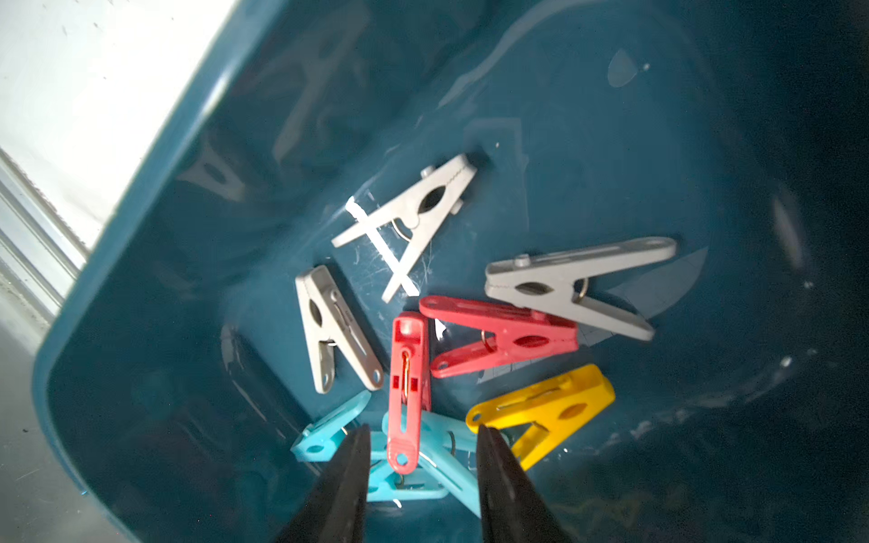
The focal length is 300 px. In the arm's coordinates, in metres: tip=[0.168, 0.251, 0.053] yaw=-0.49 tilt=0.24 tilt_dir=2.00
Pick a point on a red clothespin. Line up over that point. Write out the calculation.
Red clothespin: pixel (406, 394)
Going straight down, the gripper lands at: (441, 380)
Error right in the image ≈ -0.013 m
Error up in the image ≈ -0.003 m
Image right, in the arm's axes = (cos(yaw), sin(yaw)) = (cos(-0.49), sin(-0.49)) = (0.882, -0.471)
Image up, in the arm's axes = (-sin(yaw), cos(yaw)) = (0.471, 0.882)
Move = error right * image right + error up * image up = -0.013 * (0.882, -0.471) + (-0.003) * (0.471, 0.882) = (-0.013, 0.003) m
New position = tip + move = (0.168, 0.251) + (-0.013, 0.003) = (0.155, 0.254) m
Length of the move = sqrt((-0.013)^2 + 0.003^2) = 0.013 m
Lined up before moving (within 0.02 m)? 0.013 < 0.02, so yes
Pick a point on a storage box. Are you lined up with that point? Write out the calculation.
Storage box: pixel (141, 236)
Going straight down, the gripper lands at: (441, 380)
Error right in the image ≈ -0.065 m
Error up in the image ≈ 0.063 m
Image right, in the arm's axes = (cos(yaw), sin(yaw)) = (cos(-0.49), sin(-0.49)) = (0.882, -0.471)
Image up, in the arm's axes = (-sin(yaw), cos(yaw)) = (0.471, 0.882)
Move = error right * image right + error up * image up = -0.065 * (0.882, -0.471) + 0.063 * (0.471, 0.882) = (-0.028, 0.086) m
New position = tip + move = (0.168, 0.251) + (-0.028, 0.086) = (0.140, 0.337) m
Length of the move = sqrt((-0.028)^2 + 0.086^2) = 0.090 m
Lined up (within 0.02 m)? 0.090 >= 0.02, so no
